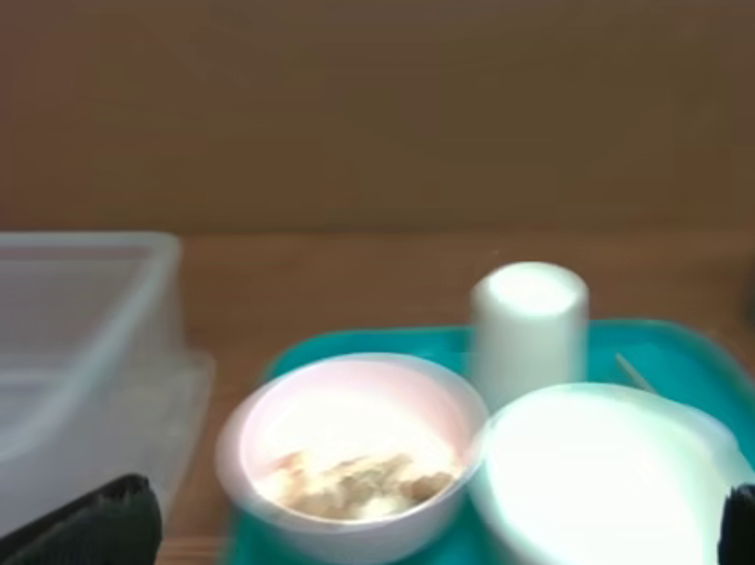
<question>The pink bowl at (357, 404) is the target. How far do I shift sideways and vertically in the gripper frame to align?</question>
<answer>4.6 cm to the left and 12.3 cm down</answer>
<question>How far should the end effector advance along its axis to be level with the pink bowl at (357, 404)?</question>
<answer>19.6 cm</answer>
